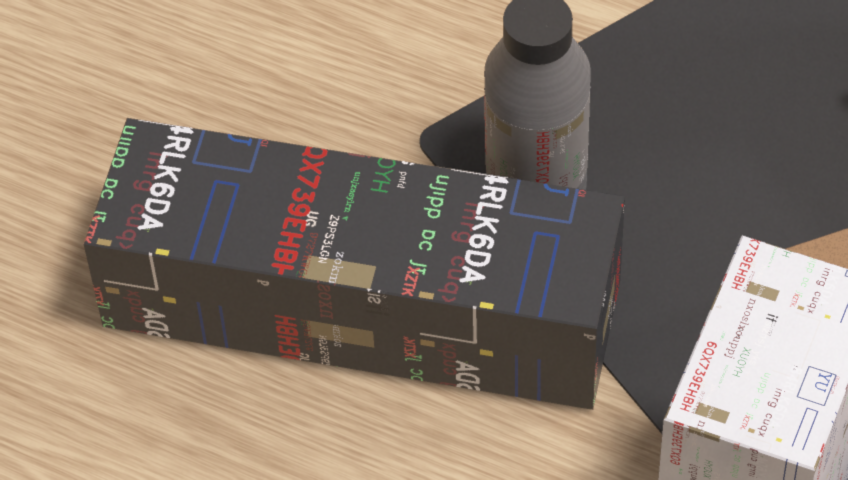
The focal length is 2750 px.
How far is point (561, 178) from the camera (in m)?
1.25
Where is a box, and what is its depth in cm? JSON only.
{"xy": [357, 261], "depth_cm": 117.9}
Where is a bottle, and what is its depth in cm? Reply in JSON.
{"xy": [537, 97], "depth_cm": 119.7}
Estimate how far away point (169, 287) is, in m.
1.20
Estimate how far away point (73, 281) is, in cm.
126.2
